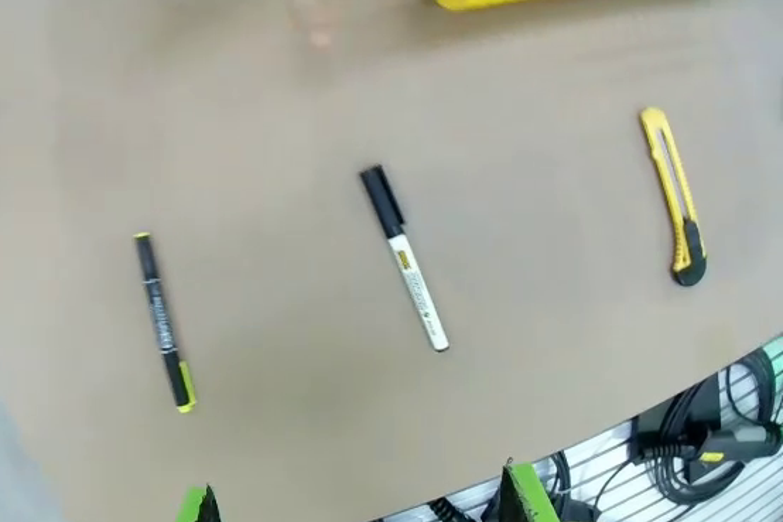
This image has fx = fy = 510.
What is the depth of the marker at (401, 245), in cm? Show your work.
Physical span ≈ 13.6 cm
Edge pixels: (369, 168), (445, 349)
Span in pixels = √((445 - 369)² + (349 - 168)²) = 196 px
Distance from the camera = focal length · physical span / span in pixels = 510 · 13.6 / 196 = 35.4 cm
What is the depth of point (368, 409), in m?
0.371
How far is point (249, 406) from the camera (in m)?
0.372
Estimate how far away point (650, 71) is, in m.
0.310
